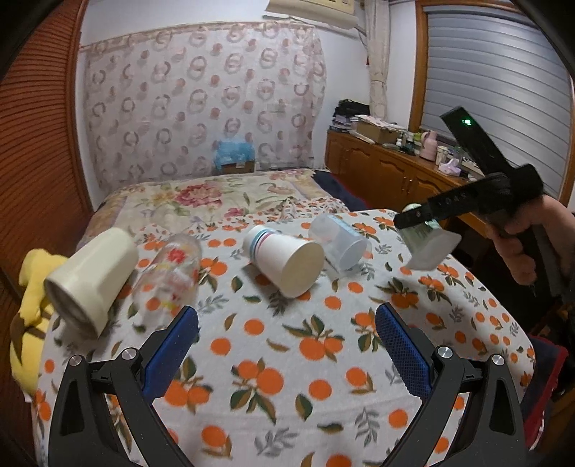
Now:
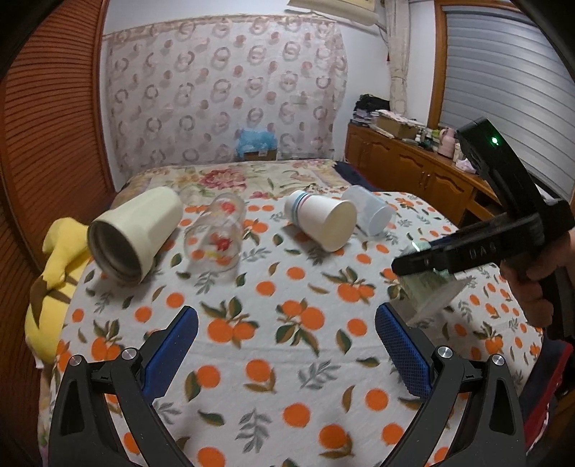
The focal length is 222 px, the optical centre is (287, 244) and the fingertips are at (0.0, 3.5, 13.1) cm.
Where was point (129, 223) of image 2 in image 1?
[77, 282]
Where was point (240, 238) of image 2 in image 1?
[196, 283]
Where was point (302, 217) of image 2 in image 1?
[260, 260]
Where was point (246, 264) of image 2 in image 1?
[201, 316]
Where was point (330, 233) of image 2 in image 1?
[292, 277]
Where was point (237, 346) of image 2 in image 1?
[192, 411]
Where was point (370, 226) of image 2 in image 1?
[341, 263]
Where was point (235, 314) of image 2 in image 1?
[190, 376]
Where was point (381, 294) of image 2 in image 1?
[351, 347]
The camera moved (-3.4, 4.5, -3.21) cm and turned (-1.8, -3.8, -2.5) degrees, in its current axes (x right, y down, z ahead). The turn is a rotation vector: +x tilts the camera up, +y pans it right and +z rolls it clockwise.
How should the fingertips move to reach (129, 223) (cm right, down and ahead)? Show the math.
Match in image 1: (77, 282)
Lens distortion: too large to triangulate
Estimated depth ≈ 18.7 cm
Right of the camera ≈ -16.4 cm
Down from the camera ≈ -2.2 cm
From the fingertips = (right, down, depth) − fingertips = (-16.4, -2.2, 18.7) − (0.0, 3.5, 13.1) = (-16.4, -5.7, 5.6) cm
Between the fingers? no
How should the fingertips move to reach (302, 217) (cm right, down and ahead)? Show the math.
Match in image 1: (260, 260)
Lens distortion: small
Corrected for the turn = (260, 260) rotated by (1.8, 3.8, 2.5) degrees = (274, 252)
Disparity in y = 252 − 217 = 35 px
Pixels from centre = 252 − 244 = 8 px
Depth = (focal length × move down − pixels from centre × move ahead) ÷ disparity = (222 × 4.5 − 8 × (-3.21)) ÷ 35 = (999 − (-25.68)) ÷ 35 = 1024.68 ÷ 35 = 29.3 cm
Right of the camera = (x − centre x) × depth ÷ focal length = (302 − 287) × 29.3 ÷ 222 = 2.0 cm
Down from the camera = (y − centre y) × depth ÷ focal length = (217 − 244) × 29.3 ÷ 222 = -3.6 cm
From the fingertips = (right, down, depth) − fingertips = (2.0, -3.6, 29.3) − (0.0, 3.5, 13.1) = (2.0, -7.1, 16.2) cm
Between the fingers? no
